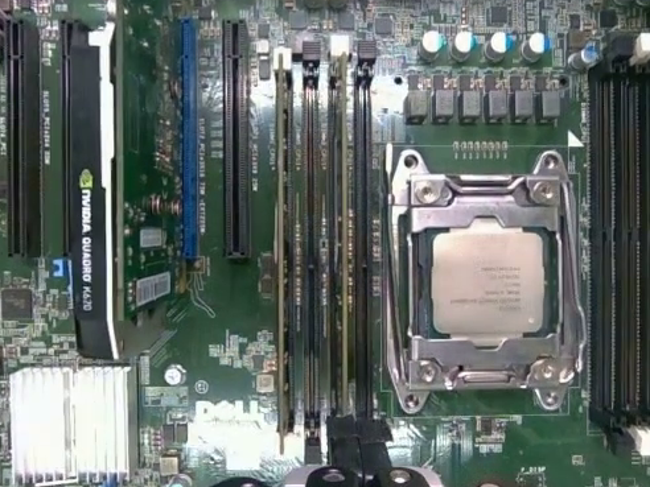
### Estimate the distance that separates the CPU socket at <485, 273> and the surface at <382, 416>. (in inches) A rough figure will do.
roughly 3in

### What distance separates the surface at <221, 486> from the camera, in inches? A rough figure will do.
roughly 4in

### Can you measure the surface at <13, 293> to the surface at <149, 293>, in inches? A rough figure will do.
roughly 3in

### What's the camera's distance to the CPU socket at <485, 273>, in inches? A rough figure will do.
roughly 8in

